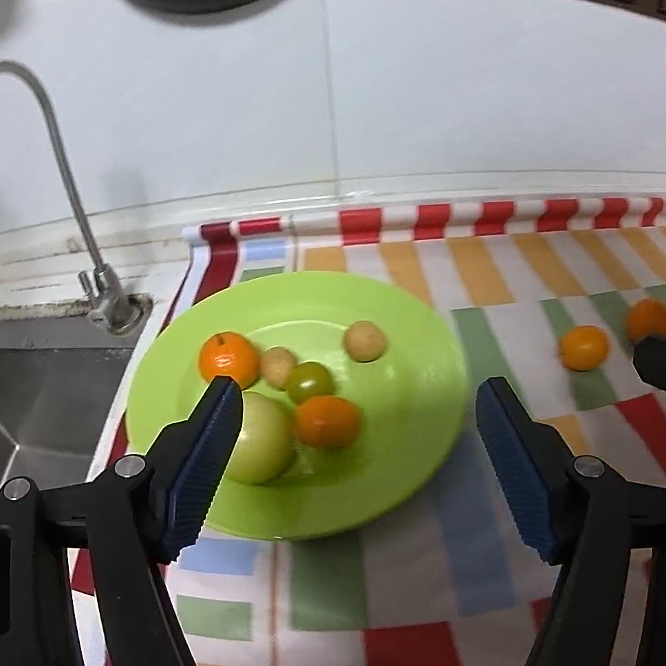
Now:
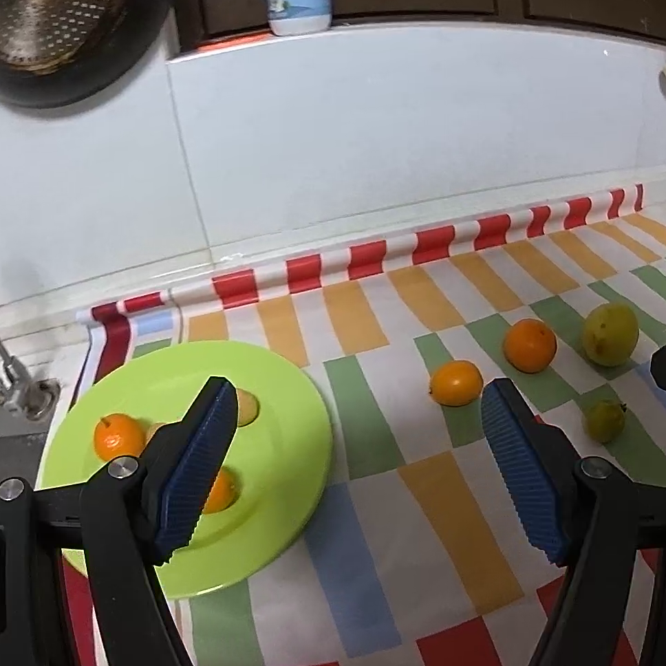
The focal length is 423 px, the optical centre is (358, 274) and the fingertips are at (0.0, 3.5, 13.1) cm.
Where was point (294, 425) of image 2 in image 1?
[425, 367]
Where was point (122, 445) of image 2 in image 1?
[235, 366]
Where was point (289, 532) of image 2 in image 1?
[413, 480]
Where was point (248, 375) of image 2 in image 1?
[374, 311]
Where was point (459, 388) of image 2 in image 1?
[589, 353]
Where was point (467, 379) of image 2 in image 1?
[597, 345]
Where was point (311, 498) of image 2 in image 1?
[441, 445]
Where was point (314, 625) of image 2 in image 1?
[430, 580]
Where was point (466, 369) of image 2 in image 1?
[596, 334]
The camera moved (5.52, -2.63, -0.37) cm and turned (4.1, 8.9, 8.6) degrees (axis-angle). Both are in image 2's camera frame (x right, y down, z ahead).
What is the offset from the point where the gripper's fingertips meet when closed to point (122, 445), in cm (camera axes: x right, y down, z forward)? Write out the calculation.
Same point in image 1: (235, 366)
Lens distortion: too large to triangulate
Estimated depth ≈ 23.7 cm
Right of the camera ≈ -16.0 cm
Down from the camera ≈ 11.6 cm
Offset = (right, down, depth) - fingertips = (-16.0, 11.6, 23.7) - (0.0, 3.5, 13.1) = (-16.0, 8.1, 10.6) cm
Would the fingertips close on that exact spot? no
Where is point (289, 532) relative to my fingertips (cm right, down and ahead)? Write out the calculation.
Same point in image 1: (413, 480)
Lens distortion: too large to triangulate
Estimated depth ≈ 19.8 cm
Right of the camera ≈ -3.8 cm
Down from the camera ≈ 14.1 cm
Offset = (right, down, depth) - fingertips = (-3.8, 14.1, 19.8) - (0.0, 3.5, 13.1) = (-3.8, 10.6, 6.7) cm
Would the fingertips close on that exact spot? no
